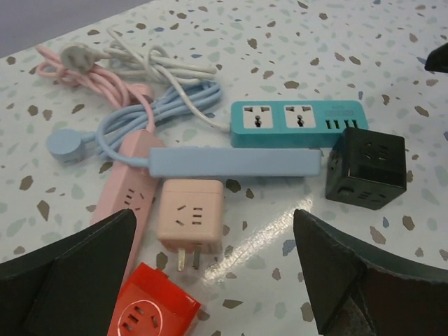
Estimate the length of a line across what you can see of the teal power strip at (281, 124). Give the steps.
Physical size ≈ 15.8 cm
Edge pixels: (231, 124), (367, 124)
Size in the image = 367 − 231 = 136 px
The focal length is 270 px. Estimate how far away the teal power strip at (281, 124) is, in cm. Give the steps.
Depth = focal length × physical size / size in the image = 270 × 15.8 / 136 = 31.4 cm
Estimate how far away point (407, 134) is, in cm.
34.3
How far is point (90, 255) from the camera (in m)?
0.099
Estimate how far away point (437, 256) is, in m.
0.271
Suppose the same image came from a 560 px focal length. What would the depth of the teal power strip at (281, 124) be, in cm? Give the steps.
Depth = focal length × physical size / size in the image = 560 × 15.8 / 136 = 65.1 cm
